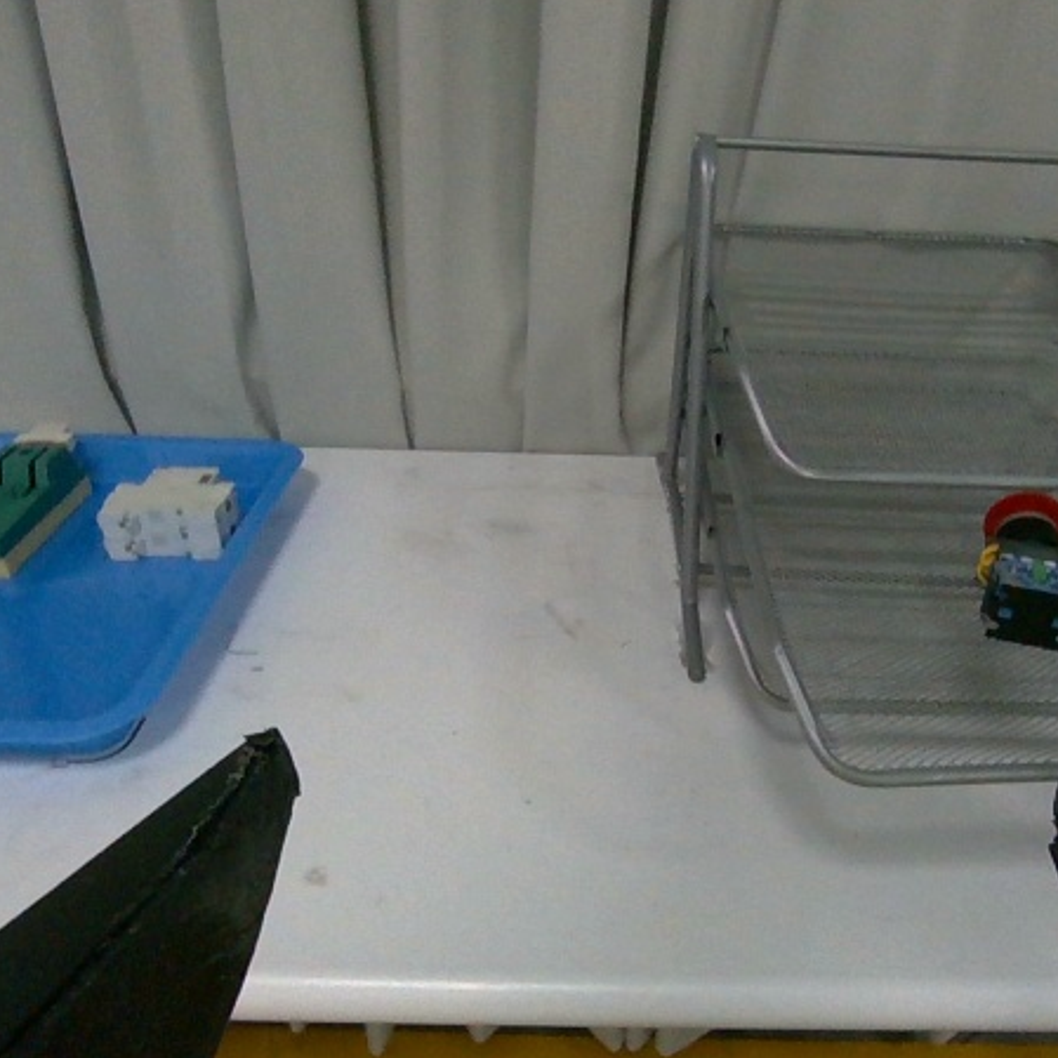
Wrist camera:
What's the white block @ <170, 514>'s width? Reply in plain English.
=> A grasp on the white block @ <170, 514> requires a jaw opening of about 3.3 inches.
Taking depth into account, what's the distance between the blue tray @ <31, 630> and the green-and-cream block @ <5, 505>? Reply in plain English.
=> The distance from the blue tray @ <31, 630> to the green-and-cream block @ <5, 505> is 4.5 inches.
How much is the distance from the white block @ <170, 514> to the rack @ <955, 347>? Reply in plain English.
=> The vector from the white block @ <170, 514> to the rack @ <955, 347> has a length of 21.7 inches.
